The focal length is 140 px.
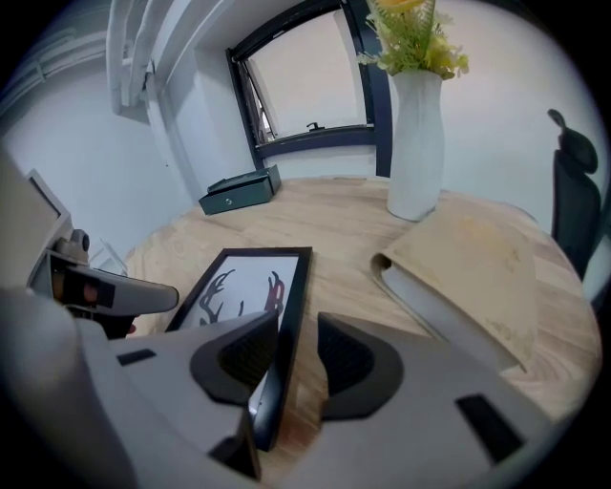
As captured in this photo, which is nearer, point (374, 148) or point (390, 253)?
point (390, 253)

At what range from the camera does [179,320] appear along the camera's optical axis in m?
0.13

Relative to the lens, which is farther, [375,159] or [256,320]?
[375,159]

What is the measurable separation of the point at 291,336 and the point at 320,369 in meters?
0.04

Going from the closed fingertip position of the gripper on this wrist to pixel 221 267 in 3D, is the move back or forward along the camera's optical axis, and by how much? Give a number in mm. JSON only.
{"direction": "forward", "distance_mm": 88}

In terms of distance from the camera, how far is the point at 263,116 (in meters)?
0.89

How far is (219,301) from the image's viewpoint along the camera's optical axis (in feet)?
0.48

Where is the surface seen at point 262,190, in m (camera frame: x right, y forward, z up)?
(-0.105, 0.379, 0.146)

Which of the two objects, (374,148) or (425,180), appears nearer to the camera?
(425,180)

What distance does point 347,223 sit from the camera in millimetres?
245

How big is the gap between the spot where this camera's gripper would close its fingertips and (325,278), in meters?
0.07

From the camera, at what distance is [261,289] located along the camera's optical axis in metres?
0.15

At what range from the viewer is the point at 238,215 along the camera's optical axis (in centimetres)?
37.5

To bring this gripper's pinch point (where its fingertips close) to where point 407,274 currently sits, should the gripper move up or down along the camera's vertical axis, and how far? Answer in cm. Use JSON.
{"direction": "up", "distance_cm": 2.7}

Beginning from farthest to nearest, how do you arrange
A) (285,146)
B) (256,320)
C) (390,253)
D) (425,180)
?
(285,146), (425,180), (390,253), (256,320)

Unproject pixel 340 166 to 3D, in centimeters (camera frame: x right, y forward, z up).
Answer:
(24.4, 80.2, 46.7)

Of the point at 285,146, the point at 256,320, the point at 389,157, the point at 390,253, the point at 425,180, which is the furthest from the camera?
the point at 285,146

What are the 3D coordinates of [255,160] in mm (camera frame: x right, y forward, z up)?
(-349, 1012, 643)

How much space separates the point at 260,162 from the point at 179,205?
3.562ft

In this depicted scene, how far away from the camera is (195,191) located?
1247 millimetres

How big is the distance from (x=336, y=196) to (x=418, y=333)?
327mm

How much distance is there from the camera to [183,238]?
34.2cm

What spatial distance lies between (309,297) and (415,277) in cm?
10.1

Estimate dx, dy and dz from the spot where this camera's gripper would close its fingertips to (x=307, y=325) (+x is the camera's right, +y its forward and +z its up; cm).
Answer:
(1.4, 1.7, -2.3)

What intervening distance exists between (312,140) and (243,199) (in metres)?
0.65

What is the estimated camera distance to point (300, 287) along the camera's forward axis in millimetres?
146

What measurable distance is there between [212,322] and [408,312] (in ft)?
0.64
